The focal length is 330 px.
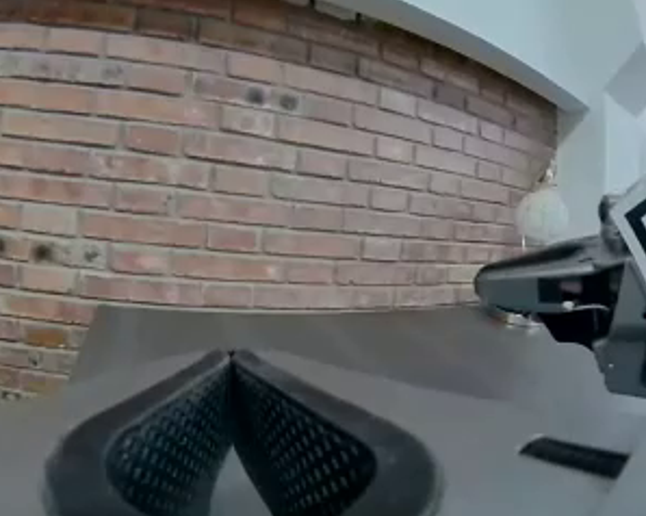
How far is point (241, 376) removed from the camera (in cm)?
10.4

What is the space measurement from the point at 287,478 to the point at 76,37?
69.4 cm

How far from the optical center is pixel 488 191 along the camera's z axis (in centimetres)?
95.0

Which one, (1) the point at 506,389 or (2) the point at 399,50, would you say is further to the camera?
(2) the point at 399,50

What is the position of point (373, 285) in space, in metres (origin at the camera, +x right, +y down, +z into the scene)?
(0.122, 0.065, 0.815)

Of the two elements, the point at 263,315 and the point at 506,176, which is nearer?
the point at 263,315

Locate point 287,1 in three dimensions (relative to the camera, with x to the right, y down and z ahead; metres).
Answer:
(-0.046, -0.536, 0.561)

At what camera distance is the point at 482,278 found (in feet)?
0.875

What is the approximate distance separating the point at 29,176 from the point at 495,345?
3.206 feet

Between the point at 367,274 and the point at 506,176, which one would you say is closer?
the point at 367,274

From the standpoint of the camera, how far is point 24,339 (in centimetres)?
47.6

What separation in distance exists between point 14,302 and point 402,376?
0.706 m

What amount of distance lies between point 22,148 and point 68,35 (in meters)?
0.234

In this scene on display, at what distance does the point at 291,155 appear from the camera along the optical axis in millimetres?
645

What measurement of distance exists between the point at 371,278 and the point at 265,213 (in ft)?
1.021

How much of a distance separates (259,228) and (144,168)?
0.841 ft

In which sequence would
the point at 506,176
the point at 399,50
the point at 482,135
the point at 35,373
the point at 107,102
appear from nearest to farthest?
the point at 107,102 < the point at 35,373 < the point at 399,50 < the point at 482,135 < the point at 506,176

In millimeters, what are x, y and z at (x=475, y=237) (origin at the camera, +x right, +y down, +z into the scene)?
(441, -49, 957)

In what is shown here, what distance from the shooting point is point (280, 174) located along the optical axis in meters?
0.643

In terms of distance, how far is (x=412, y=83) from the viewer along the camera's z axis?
29.54 inches

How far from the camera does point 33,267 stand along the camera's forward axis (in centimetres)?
45.8

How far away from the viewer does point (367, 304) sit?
2.686 feet

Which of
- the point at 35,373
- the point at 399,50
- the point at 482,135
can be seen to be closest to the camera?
the point at 35,373
